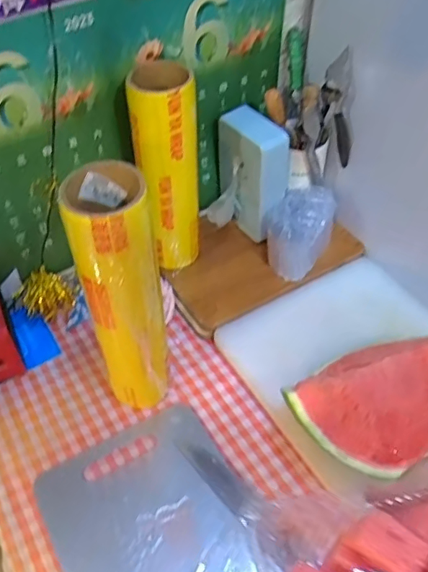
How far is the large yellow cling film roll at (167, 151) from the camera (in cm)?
80.6
